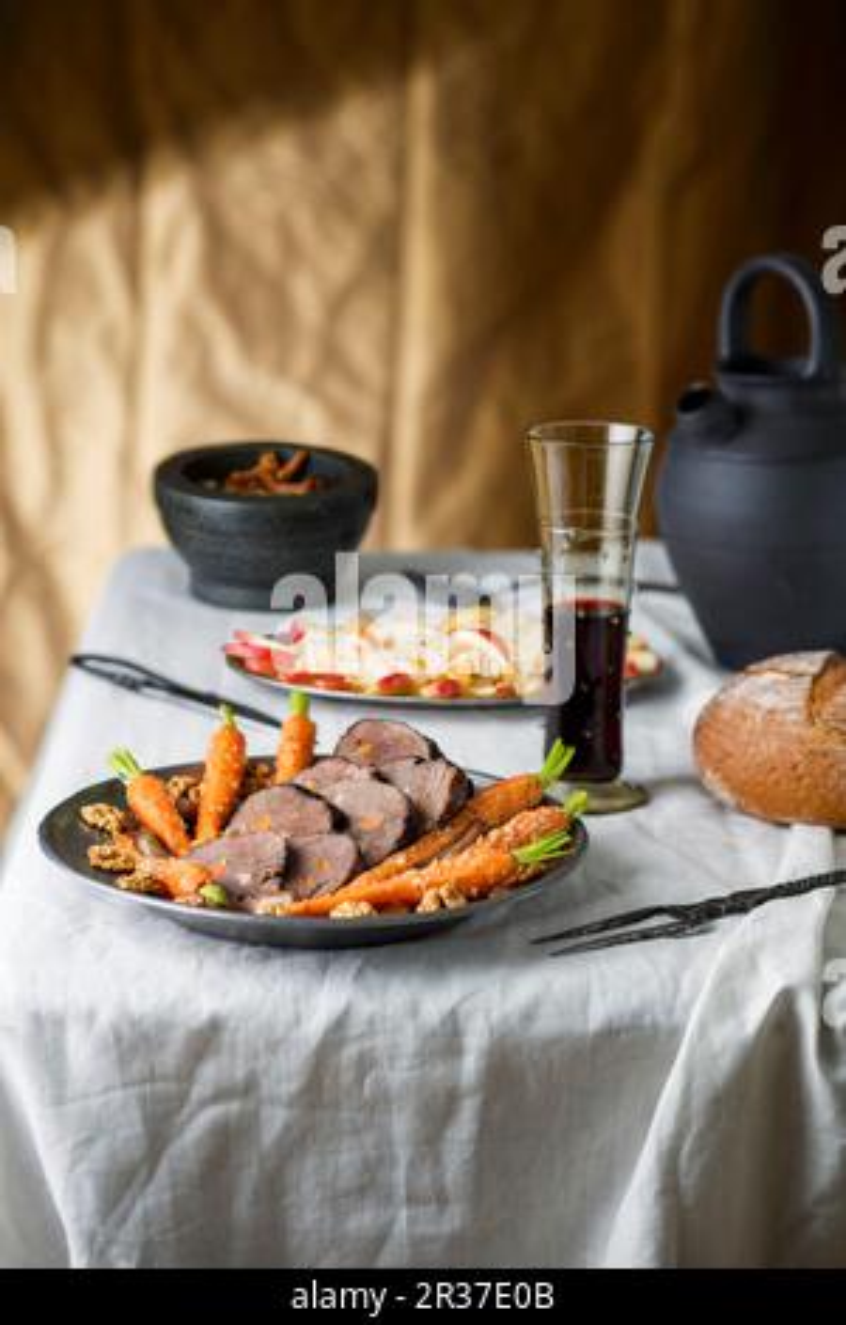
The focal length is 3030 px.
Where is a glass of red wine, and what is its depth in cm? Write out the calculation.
Position in the image: (587, 593)
Opposite edges: (585, 424), (596, 813)
Size in pixels = √((596 − 585)² + (813 − 424)²) = 389 px
True size ≈ 20.8 cm
Depth = focal length × true size ÷ size in pixels = 3030 × 20.8 ÷ 389 = 162.0 cm
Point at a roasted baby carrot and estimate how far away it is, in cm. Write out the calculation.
Position in the image: (463, 869)
Opposite edges: (286, 914), (568, 833)
Size in pixels = √((568 − 286)² + (914 − 833)²) = 293 px
True size ≈ 13.9 cm
Depth = focal length × true size ÷ size in pixels = 3030 × 13.9 ÷ 293 = 143.7 cm
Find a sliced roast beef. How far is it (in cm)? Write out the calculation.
Position in the image: (283, 813)
Opposite edges: (232, 816), (334, 813)
Size in pixels = √((334 − 232)² + (816 − 813)²) = 102 px
True size ≈ 4.9 cm
Depth = focal length × true size ÷ size in pixels = 3030 × 4.9 ÷ 102 = 145.6 cm
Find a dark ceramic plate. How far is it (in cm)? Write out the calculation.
Position in the image: (266, 928)
Opposite edges: (46, 849), (565, 878)
Size in pixels = √((565 − 46)² + (878 − 849)²) = 520 px
True size ≈ 24.1 cm
Depth = focal length × true size ÷ size in pixels = 3030 × 24.1 ÷ 520 = 140.4 cm
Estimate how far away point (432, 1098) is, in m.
1.401
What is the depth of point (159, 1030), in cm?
139.5
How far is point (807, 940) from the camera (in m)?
1.440
